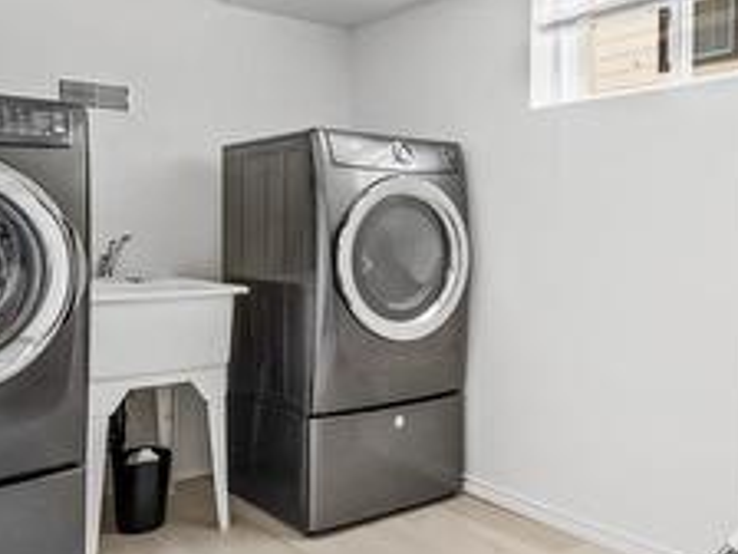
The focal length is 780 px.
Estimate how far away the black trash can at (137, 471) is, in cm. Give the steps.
Edge pixels: (122, 407), (125, 534)
Actual span ≈ 42.0 cm
Span in pixels = √((125 − 122)² + (534 − 407)²) = 127 px
Depth = focal length × actual span ÷ span in pixels = 780 × 42.0 ÷ 127 = 258.0 cm
